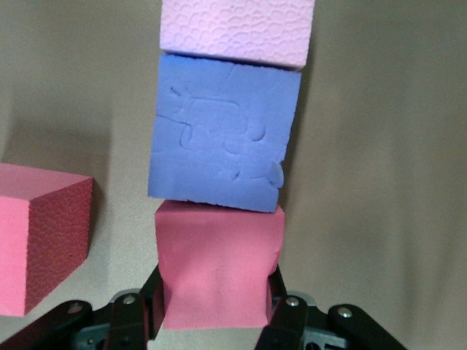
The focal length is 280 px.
Operator: Does the red block stretch wider than 0.11 metres?
Robot: No
